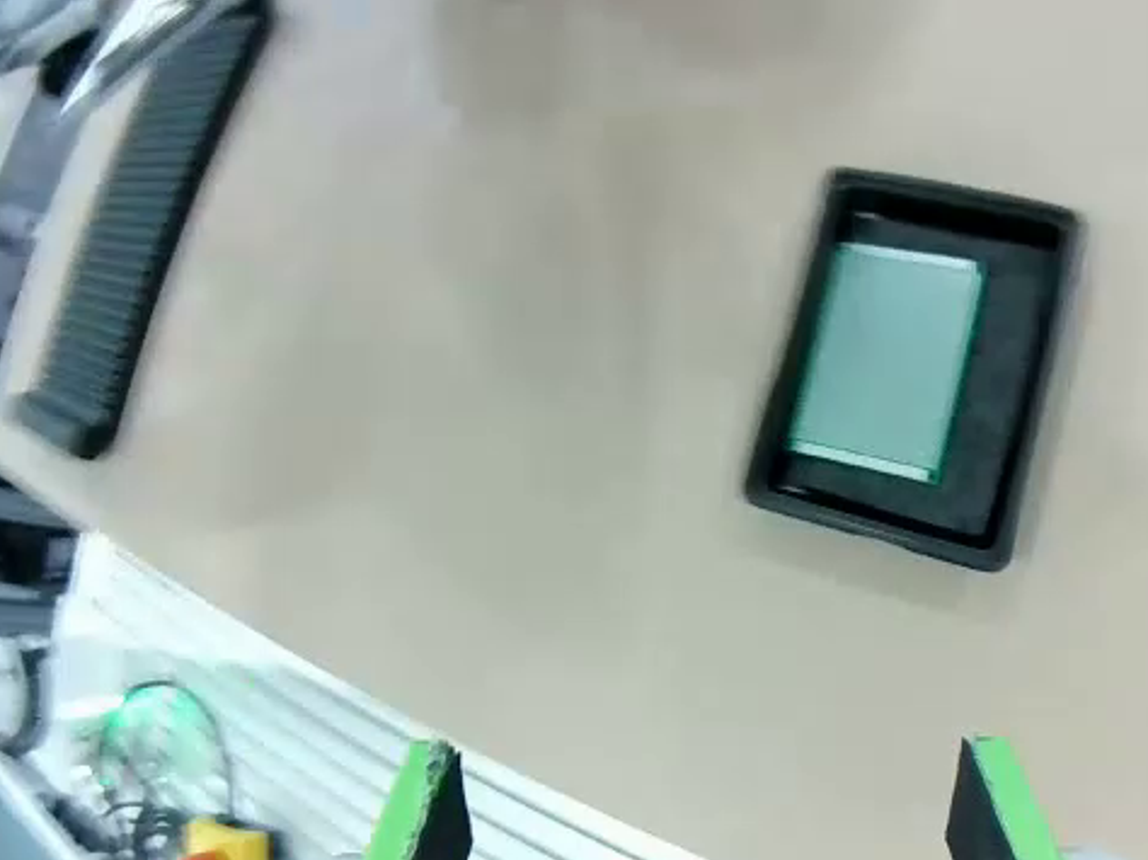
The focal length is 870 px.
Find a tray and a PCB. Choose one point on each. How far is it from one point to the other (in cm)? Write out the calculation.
Tray: at (1025, 376), depth ≈ 41.4 cm
PCB: at (887, 364), depth ≈ 44.2 cm
Gap across the image ≈ 6.7 cm
Depth gap = 44.2 - 41.4 = 2.8 cm
Straight-line distance = √(gap across the image² + depth gap²) = √(6.7² + 2.8²) = 7.3 cm
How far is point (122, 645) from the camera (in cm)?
87.0
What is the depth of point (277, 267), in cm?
63.0
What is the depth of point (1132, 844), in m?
0.376
